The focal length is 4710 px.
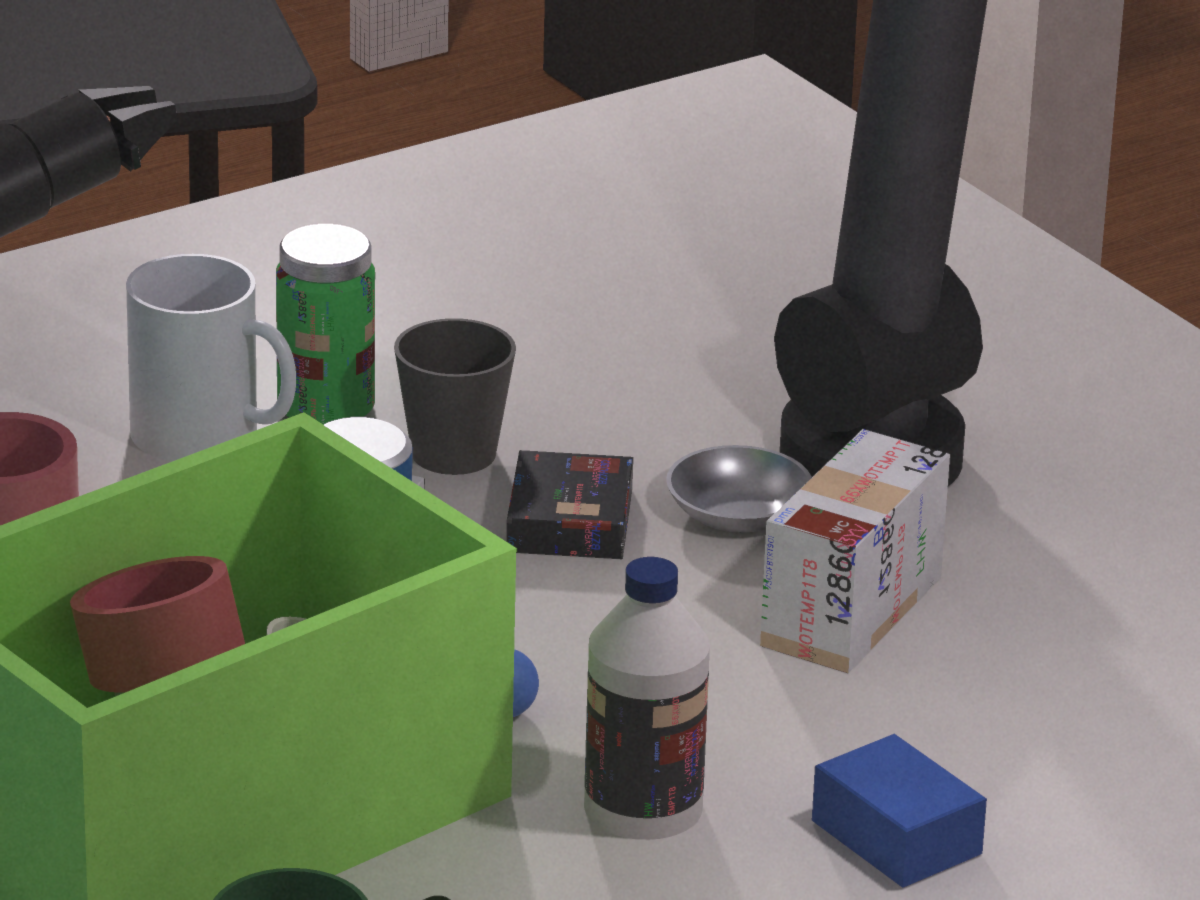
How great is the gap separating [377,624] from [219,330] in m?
0.47

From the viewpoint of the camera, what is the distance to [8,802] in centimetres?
260.6

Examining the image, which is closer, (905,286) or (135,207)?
(905,286)

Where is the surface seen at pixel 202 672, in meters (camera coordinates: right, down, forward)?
(-0.216, 0.121, 2.561)

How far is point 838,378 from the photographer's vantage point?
3.04 meters

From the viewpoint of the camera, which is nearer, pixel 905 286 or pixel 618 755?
pixel 618 755

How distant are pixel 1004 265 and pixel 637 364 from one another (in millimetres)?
309

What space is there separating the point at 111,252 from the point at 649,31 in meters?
1.66

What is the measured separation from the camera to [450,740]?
271.3 centimetres

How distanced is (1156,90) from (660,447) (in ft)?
6.99

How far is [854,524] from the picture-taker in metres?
2.87

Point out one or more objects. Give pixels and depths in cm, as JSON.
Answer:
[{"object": "cup", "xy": [454, 391], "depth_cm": 305.2}, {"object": "block", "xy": [898, 810], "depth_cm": 269.3}]

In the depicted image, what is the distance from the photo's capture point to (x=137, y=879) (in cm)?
258.8

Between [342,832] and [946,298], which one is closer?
[342,832]

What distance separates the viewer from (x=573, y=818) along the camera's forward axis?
275.0 cm

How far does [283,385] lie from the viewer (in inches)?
121.09

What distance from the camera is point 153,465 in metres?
3.10

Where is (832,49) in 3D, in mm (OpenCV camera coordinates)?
(239, -412, 4841)
